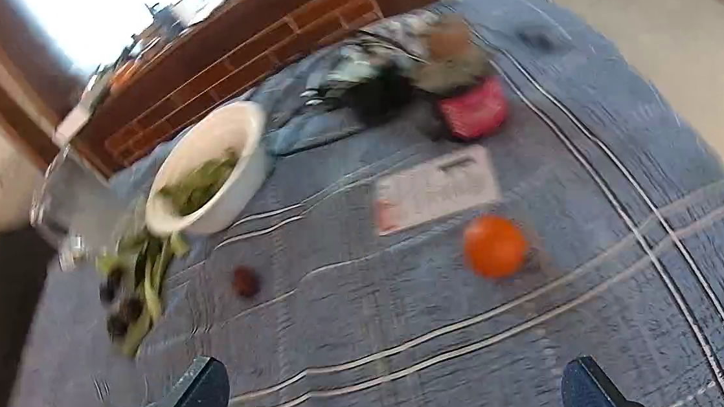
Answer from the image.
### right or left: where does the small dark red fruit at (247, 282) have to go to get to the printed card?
right

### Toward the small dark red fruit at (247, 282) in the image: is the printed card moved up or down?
down

